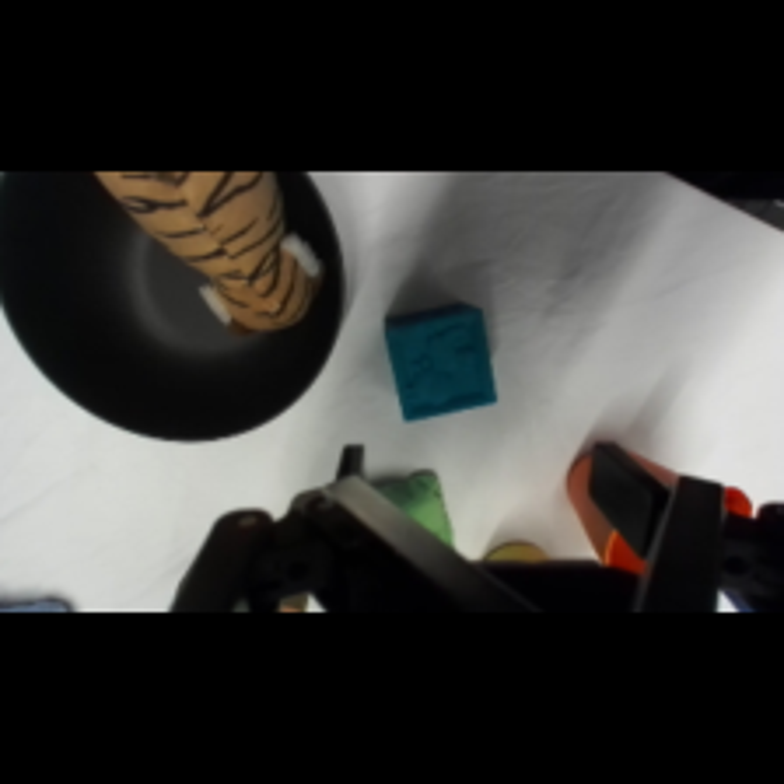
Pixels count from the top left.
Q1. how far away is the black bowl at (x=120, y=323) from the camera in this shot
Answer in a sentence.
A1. The distance between the lens and the black bowl at (x=120, y=323) is 10.5 inches.

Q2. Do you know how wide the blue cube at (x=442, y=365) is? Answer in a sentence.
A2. The width of the blue cube at (x=442, y=365) is 2.2 inches.

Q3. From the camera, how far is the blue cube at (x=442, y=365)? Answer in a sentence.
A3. The distance from the camera to the blue cube at (x=442, y=365) is 9.6 inches.

